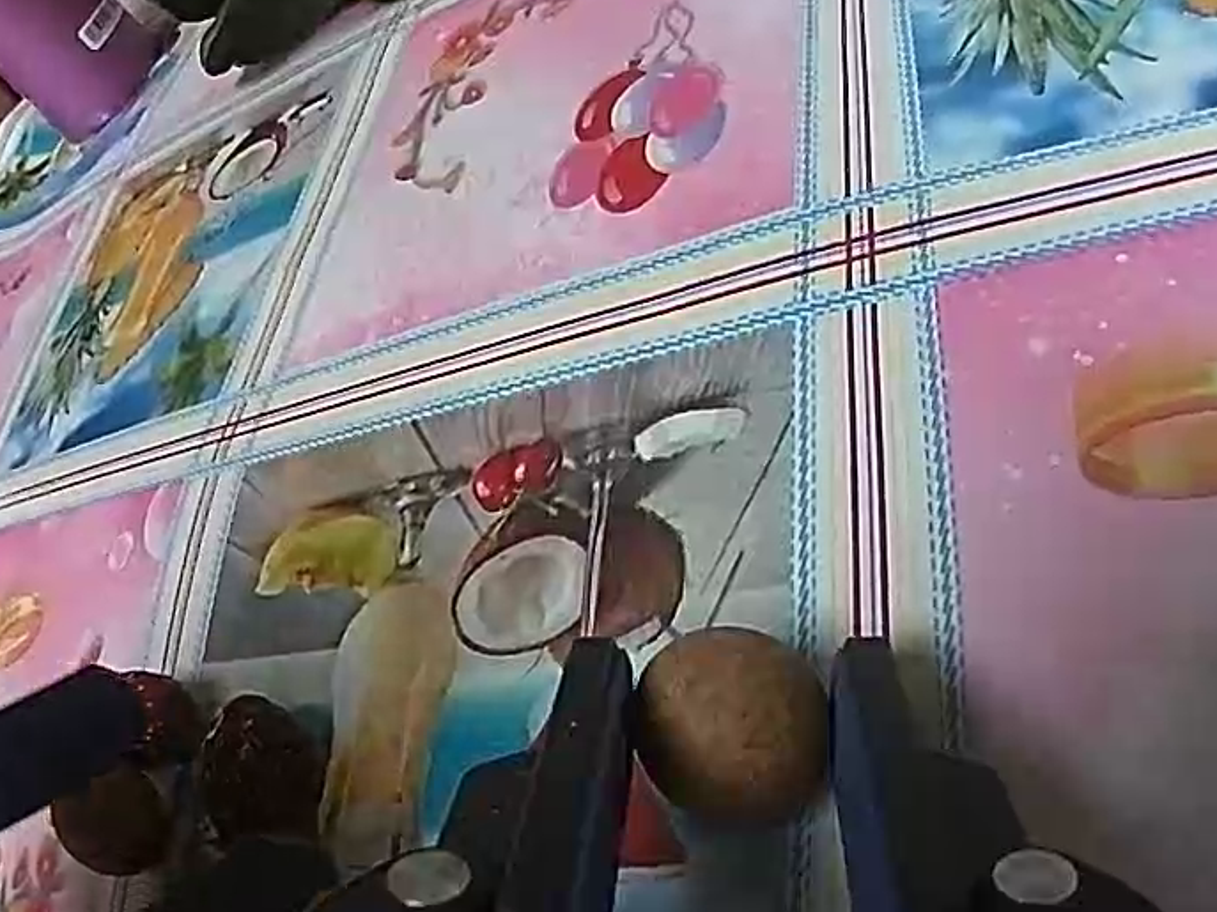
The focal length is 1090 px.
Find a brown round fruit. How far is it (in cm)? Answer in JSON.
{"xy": [737, 721], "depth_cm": 11.2}
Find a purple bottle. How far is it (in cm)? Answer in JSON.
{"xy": [38, 18], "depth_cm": 37.9}
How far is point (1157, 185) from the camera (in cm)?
14.9
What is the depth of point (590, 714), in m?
0.103
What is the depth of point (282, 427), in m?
0.214
